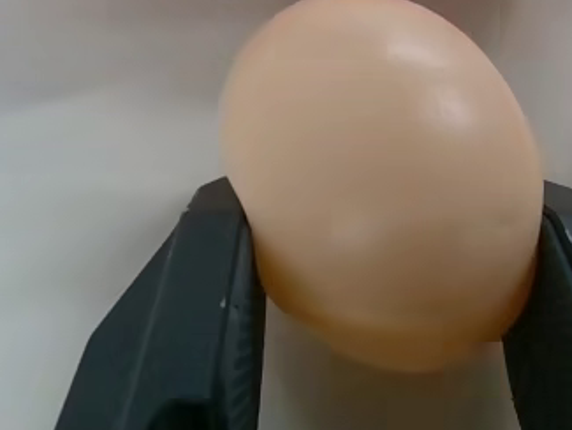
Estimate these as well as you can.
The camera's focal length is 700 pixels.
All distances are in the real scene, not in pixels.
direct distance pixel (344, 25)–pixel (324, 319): 1.4in
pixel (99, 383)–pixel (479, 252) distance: 1.6in
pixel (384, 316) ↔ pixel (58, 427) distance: 1.3in
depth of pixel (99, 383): 2.6in
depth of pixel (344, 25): 3.2in
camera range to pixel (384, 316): 2.9in
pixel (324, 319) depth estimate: 3.1in
